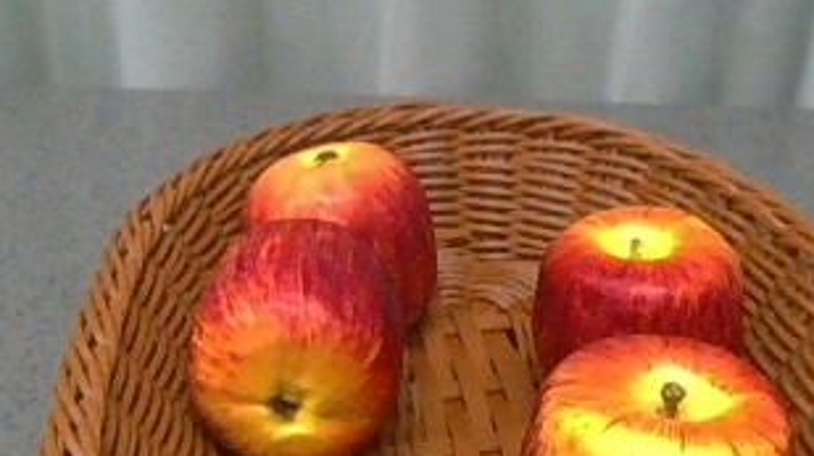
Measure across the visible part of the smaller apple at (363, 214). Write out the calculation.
Actual size ≈ 6.6 cm
Opposite edges: (276, 161), (435, 259)
Size in the image = √((435 − 276)² + (259 − 161)²) = 187 px
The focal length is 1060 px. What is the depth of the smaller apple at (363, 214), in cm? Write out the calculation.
Depth = focal length × actual size / size in the image = 1060 × 6.6 / 187 = 37.4 cm
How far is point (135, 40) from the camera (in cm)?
64.7
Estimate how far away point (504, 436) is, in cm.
34.4
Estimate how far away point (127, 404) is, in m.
0.283
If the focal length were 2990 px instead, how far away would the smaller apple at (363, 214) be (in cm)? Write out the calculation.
Depth = focal length × actual size / size in the image = 2990 × 6.6 / 187 = 105.5 cm
